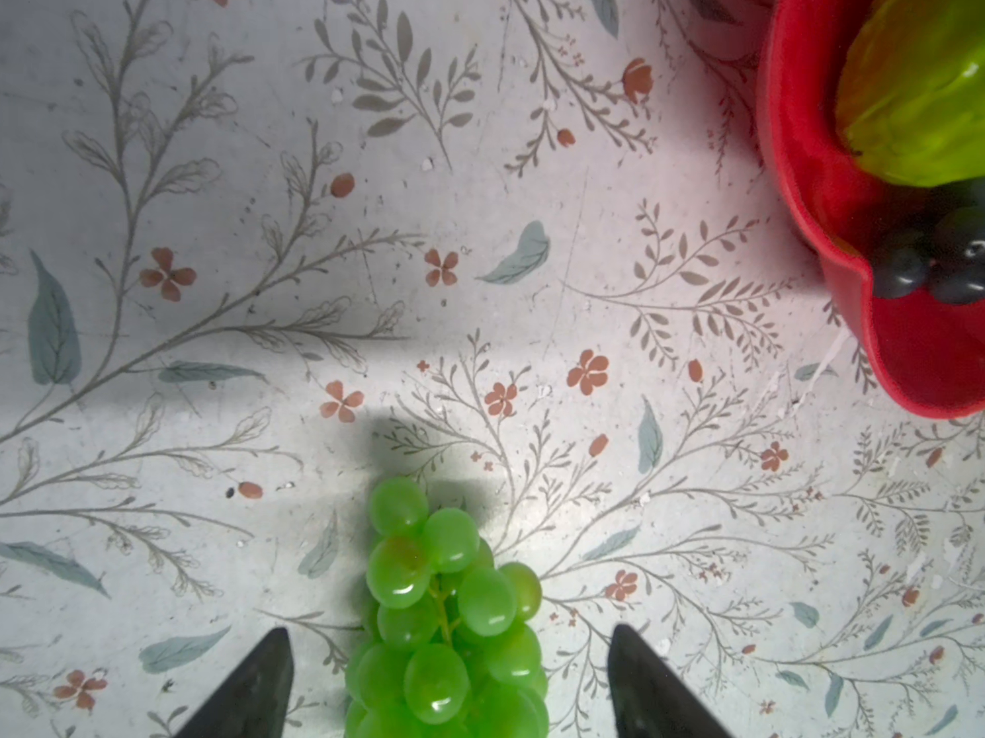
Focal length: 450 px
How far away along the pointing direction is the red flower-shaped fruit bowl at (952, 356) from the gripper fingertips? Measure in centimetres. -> 8.7 centimetres.
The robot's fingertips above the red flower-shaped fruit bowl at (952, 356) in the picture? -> No.
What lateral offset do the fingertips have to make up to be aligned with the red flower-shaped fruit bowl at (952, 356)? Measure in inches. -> Right 7.3 inches.
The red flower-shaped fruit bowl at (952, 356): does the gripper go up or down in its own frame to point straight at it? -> Up.
